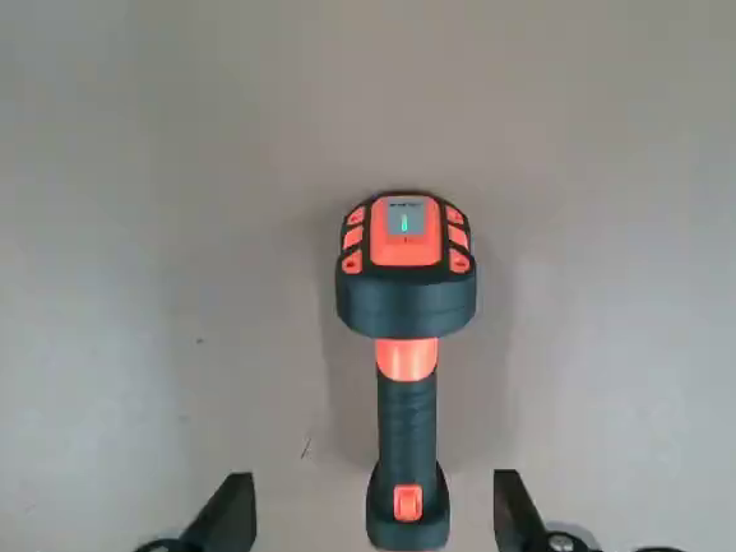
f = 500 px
How far must I push the gripper forward so the fingertips line up with the scanner (inches)?
3.4 inches.

Which side of the fingers is the scanner on, and how far over (inches)?
0.3 inches right.

